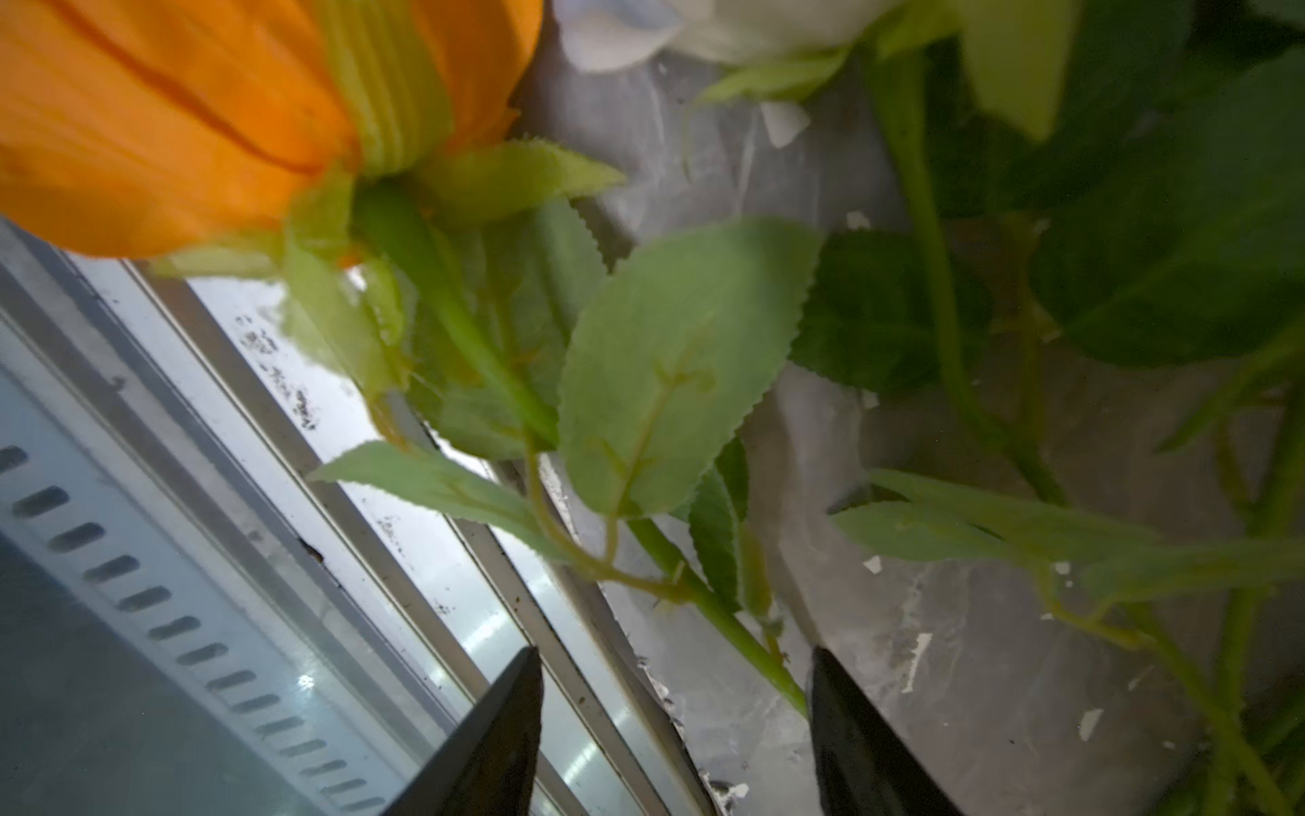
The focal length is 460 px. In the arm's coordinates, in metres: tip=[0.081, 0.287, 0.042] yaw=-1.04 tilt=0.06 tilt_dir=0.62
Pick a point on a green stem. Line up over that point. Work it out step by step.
Green stem: at (391, 225)
Where the gripper would land: (670, 548)
Error right in the picture ≈ -0.043 m
Error up in the picture ≈ 0.081 m
Picture right, in the arm's axes = (cos(yaw), sin(yaw)) = (cos(-1.04), sin(-1.04)) = (0.506, -0.862)
Picture up, in the arm's axes = (-sin(yaw), cos(yaw)) = (0.862, 0.506)
Move = error right · picture right + error up · picture up = -0.043 · (0.506, -0.862) + 0.081 · (0.862, 0.506) = (0.048, 0.078) m
New position = tip + move = (0.081, 0.287) + (0.048, 0.078) = (0.129, 0.365) m
Distance to move = √(0.048² + 0.078²) = 0.092 m
Lined up to begin with (within 0.02 m)? 0.092 ≥ 0.02, so no
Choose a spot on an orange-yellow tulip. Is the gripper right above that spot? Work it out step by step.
Orange-yellow tulip: at (174, 117)
Where the gripper would land: (670, 548)
Error right in the picture ≈ -0.061 m
Error up in the picture ≈ 0.093 m
Picture right, in the arm's axes = (cos(yaw), sin(yaw)) = (cos(-1.04), sin(-1.04)) = (0.506, -0.862)
Picture up, in the arm's axes = (-sin(yaw), cos(yaw)) = (0.862, 0.506)
Move = error right · picture right + error up · picture up = -0.061 · (0.506, -0.862) + 0.093 · (0.862, 0.506) = (0.049, 0.100) m
New position = tip + move = (0.081, 0.287) + (0.049, 0.100) = (0.130, 0.387) m
Distance to move = √(0.049² + 0.100²) = 0.111 m
Lined up (within 0.02 m)? 0.111 ≥ 0.02, so no
